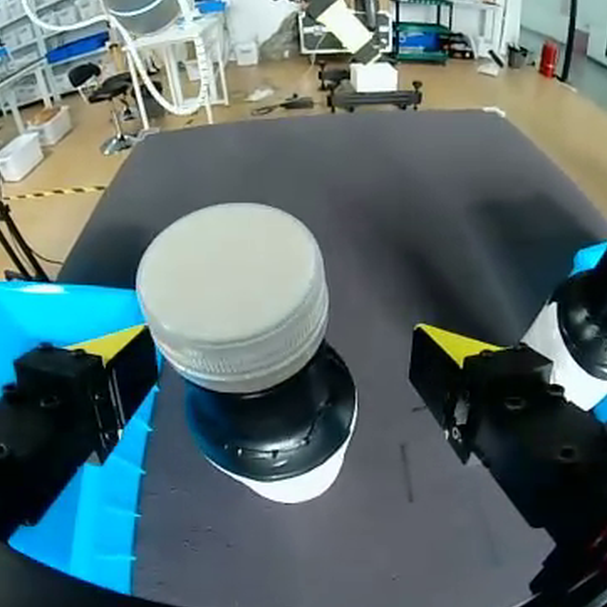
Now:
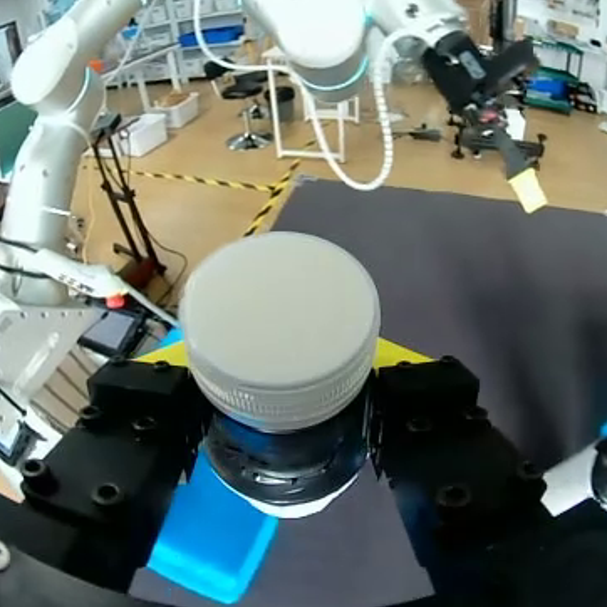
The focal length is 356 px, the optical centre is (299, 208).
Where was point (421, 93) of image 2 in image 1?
[290, 68]
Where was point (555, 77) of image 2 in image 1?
[427, 31]
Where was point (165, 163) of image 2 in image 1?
[43, 181]
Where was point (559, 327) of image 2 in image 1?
[455, 214]
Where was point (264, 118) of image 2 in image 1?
[135, 117]
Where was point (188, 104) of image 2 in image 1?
[60, 119]
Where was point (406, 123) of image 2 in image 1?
[277, 96]
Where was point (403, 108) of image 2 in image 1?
[271, 82]
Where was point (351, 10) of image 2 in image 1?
out of view
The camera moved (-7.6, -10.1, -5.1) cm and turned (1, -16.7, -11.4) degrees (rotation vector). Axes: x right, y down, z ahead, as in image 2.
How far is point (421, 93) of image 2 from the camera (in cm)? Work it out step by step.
Match in image 1: (290, 68)
Lens distortion: too large to triangulate
Depth by eye ≈ 348.0 cm
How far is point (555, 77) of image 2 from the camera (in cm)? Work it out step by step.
Match in image 1: (427, 31)
Lens distortion: too large to triangulate
Depth by eye ≈ 304.0 cm
